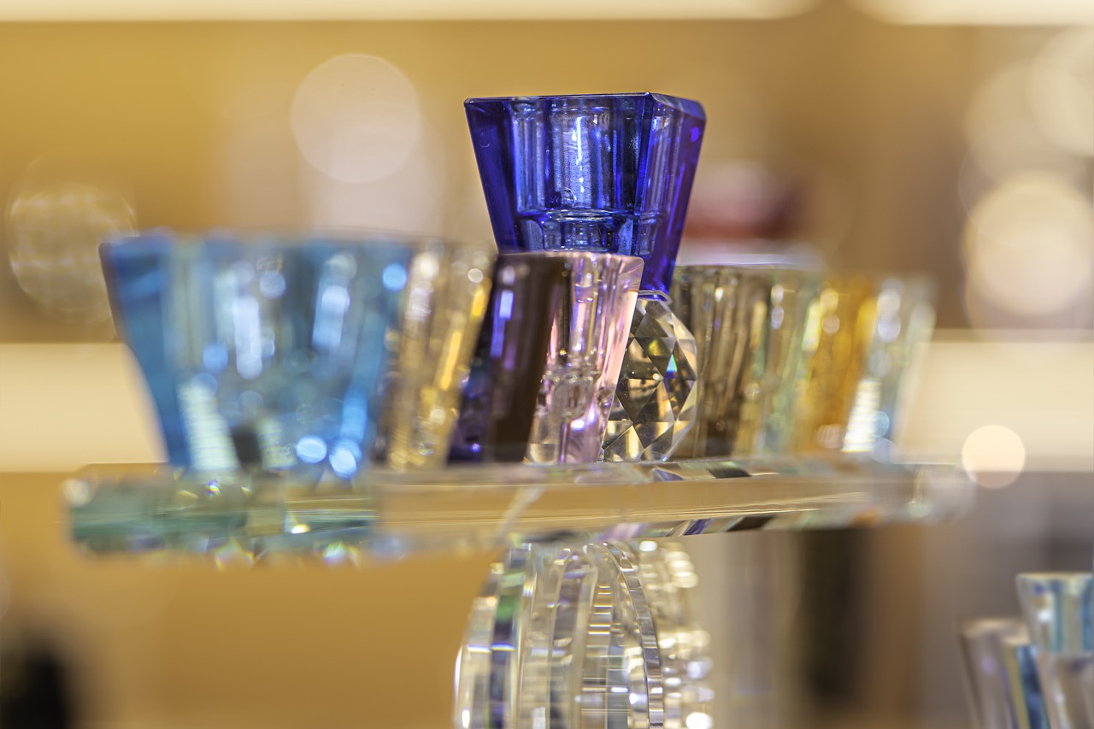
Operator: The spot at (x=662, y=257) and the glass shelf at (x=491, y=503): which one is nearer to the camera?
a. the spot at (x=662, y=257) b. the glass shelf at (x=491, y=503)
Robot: b
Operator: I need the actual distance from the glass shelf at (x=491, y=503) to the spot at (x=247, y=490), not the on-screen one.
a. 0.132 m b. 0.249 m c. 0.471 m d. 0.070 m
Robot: d
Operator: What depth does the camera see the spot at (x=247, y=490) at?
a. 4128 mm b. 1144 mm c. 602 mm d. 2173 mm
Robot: c
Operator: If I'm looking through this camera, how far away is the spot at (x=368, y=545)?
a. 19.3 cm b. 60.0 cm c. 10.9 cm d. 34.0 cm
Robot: b
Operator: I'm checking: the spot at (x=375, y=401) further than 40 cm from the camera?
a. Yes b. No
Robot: a
